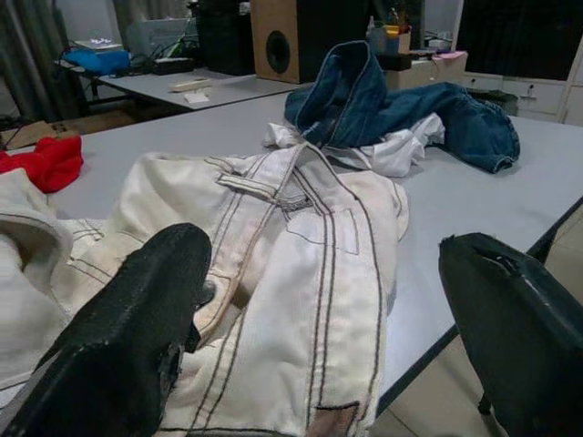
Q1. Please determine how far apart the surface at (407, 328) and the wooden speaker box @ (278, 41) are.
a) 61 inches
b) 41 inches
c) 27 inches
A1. b

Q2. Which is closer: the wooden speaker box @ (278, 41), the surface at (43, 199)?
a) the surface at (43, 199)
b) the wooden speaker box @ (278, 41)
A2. a

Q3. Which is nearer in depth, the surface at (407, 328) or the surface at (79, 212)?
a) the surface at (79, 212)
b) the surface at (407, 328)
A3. b

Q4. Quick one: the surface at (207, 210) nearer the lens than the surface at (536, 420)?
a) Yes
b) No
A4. b

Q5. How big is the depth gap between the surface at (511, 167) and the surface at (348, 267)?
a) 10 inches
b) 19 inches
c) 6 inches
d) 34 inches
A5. a

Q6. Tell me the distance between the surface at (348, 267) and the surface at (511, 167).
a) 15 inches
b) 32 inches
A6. a

